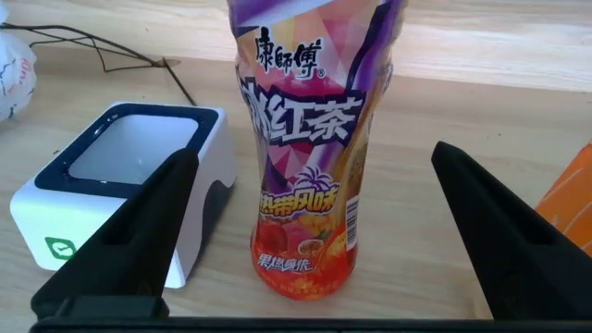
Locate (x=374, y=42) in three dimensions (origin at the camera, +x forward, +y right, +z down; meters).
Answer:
(0.090, 0.024, -0.037)

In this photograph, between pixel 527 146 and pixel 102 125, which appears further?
pixel 527 146

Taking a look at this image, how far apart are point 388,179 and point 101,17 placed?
23.72 inches

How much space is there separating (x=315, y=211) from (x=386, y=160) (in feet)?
0.612

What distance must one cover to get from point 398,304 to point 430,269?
0.037 m

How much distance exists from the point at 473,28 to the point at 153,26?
52.9 centimetres

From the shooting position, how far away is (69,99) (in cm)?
41.5

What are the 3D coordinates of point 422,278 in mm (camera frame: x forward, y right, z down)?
(199, 84, 75)

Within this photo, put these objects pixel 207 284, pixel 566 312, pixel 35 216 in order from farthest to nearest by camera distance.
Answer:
pixel 207 284 → pixel 35 216 → pixel 566 312

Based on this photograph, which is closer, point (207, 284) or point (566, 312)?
point (566, 312)

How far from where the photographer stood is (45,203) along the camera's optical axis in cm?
16.2

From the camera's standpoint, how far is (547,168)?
0.949ft

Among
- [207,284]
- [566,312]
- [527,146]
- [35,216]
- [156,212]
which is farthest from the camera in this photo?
[527,146]

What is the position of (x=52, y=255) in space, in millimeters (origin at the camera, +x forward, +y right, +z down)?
(174, -141, 53)

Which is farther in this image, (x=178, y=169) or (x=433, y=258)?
(x=433, y=258)

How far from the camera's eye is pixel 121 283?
0.215ft

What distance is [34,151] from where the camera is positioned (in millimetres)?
315

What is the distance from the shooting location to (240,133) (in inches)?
13.28

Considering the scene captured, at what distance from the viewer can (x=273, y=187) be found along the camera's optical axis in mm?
128

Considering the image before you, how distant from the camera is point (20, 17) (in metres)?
0.600

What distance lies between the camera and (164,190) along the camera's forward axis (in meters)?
0.092

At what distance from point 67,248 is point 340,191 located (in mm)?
157

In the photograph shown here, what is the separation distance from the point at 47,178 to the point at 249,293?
138 millimetres
